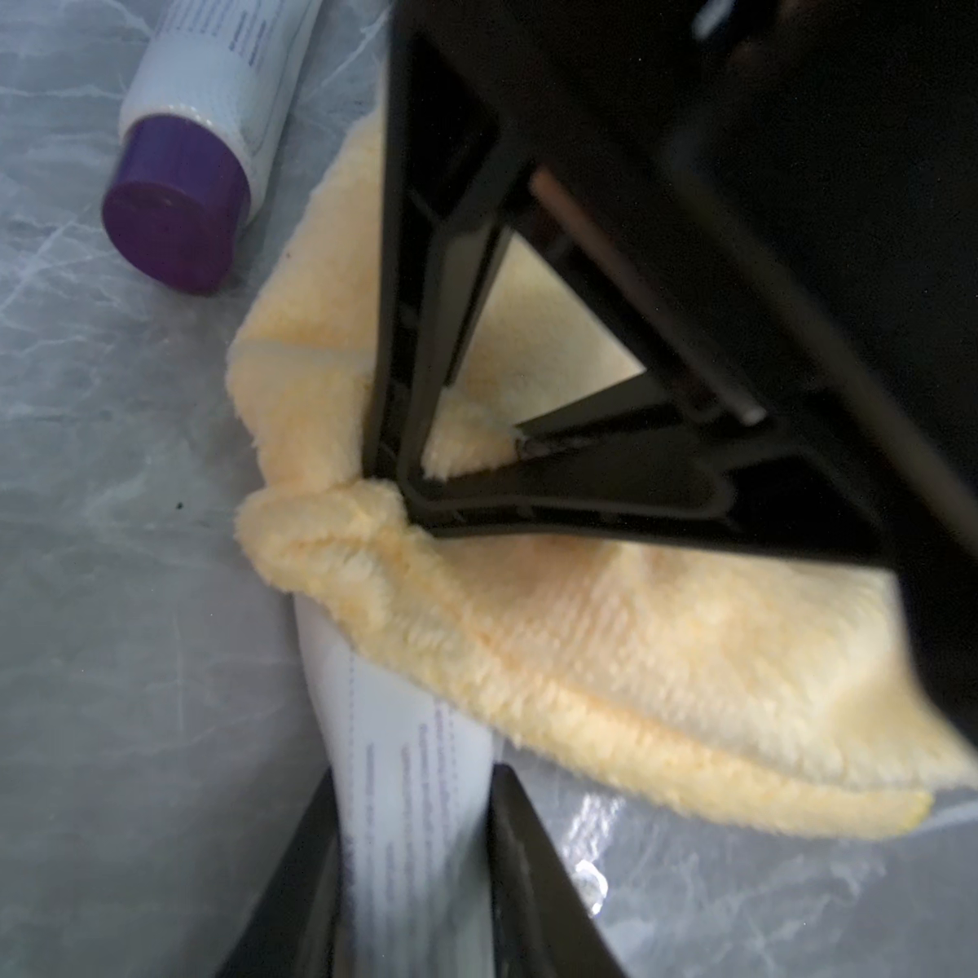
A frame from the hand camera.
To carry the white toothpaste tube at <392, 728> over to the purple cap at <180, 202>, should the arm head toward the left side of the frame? Yes
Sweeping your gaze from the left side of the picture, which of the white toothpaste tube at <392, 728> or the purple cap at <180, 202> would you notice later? The white toothpaste tube
